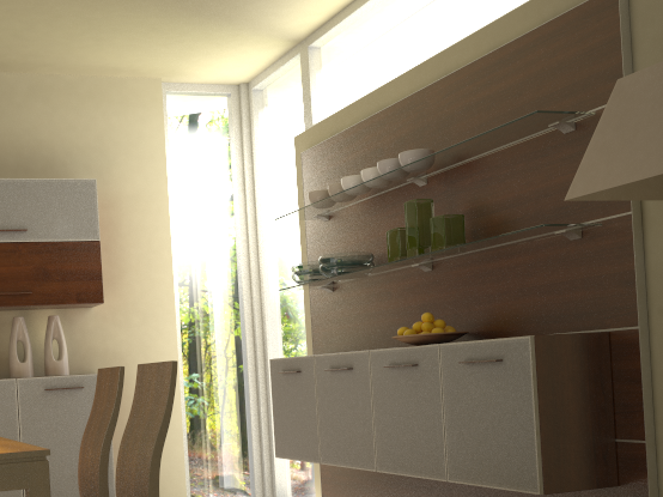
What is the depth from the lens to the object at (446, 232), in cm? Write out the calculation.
Edge pixels: (448, 214), (448, 247)
Real size across the line of sight ≈ 14.2 cm
Size in pixels = 247 - 214 = 33 px
Focal length ≈ 1060 px
Depth = focal length × real size / size in pixels = 1060 × 14.2 / 33 = 456.1 cm
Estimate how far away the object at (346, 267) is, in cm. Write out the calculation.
Edge pixels: (319, 268), (373, 261)
Real size across the line of sight ≈ 28.6 cm
Size in pixels = √((373 - 319)² + (268 - 261)²) = 54 px
Depth = focal length × real size / size in pixels = 1060 × 28.6 / 54 = 561.4 cm
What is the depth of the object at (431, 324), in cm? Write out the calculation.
Edge pixels: (397, 332), (455, 328)
Real size across the line of sight ≈ 26.0 cm
Size in pixels = √((455 - 397)² + (332 - 328)²) = 58 px
Depth = focal length × real size / size in pixels = 1060 × 26.0 / 58 = 475.2 cm
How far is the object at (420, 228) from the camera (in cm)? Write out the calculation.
Edge pixels: (418, 198), (418, 255)
Real size across the line of sight ≈ 25.5 cm
Size in pixels = 255 - 198 = 57 px
Depth = focal length × real size / size in pixels = 1060 × 25.5 / 57 = 474.2 cm
